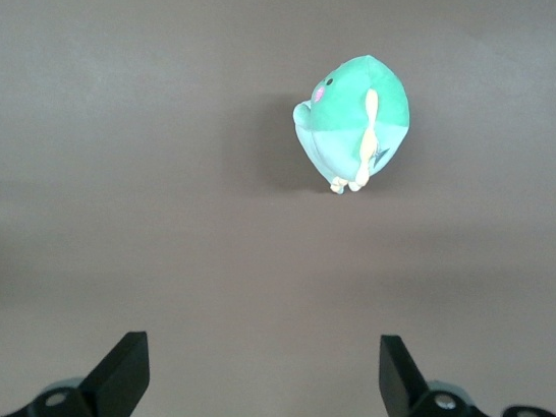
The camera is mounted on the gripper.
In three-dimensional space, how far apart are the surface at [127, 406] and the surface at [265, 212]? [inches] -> I get 17.5 in.
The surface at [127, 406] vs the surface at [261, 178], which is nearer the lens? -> The nearer one is the surface at [127, 406].
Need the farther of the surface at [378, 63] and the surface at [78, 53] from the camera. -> The surface at [78, 53].
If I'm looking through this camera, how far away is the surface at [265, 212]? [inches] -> Close to 22.5 in.
